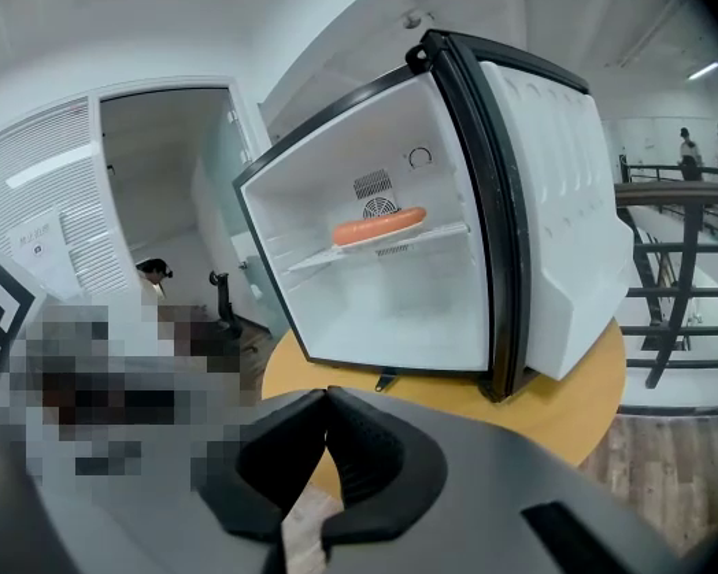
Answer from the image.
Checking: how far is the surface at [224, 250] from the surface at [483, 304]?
252.9 centimetres
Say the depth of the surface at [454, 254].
44.2 centimetres
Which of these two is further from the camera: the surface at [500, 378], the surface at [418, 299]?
the surface at [418, 299]
